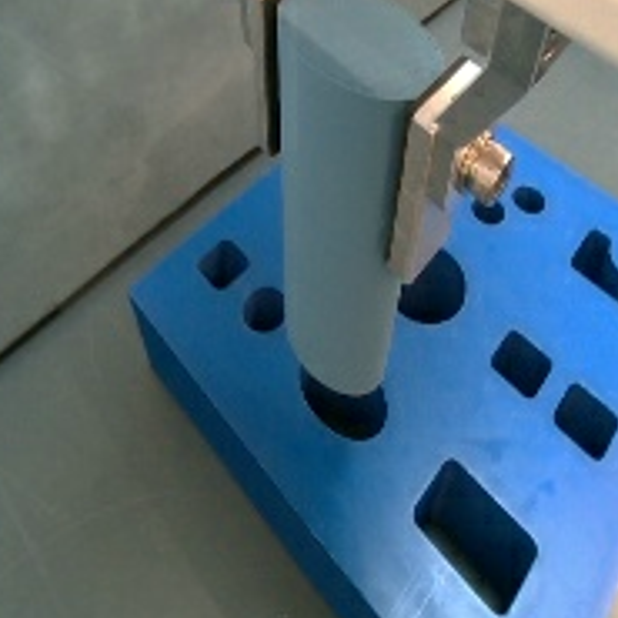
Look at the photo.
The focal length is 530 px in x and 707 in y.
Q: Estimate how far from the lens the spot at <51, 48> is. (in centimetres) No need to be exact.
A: 31
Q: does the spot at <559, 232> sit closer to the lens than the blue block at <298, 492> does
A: No
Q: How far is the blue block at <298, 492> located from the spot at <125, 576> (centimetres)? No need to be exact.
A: 10
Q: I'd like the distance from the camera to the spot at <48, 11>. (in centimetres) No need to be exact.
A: 31
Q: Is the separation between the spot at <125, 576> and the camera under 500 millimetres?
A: Yes
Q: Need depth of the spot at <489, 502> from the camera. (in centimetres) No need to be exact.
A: 21
